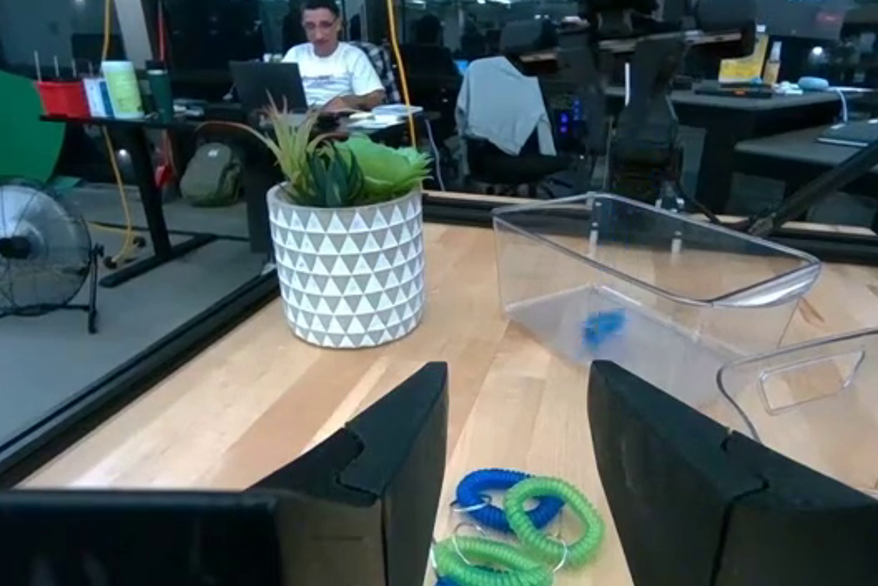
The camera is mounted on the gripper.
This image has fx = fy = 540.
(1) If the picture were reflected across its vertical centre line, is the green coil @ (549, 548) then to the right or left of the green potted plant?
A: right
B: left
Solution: B
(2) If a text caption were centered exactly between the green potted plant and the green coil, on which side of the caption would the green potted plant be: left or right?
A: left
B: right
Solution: A
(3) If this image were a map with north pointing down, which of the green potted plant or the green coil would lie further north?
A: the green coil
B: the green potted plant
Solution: A
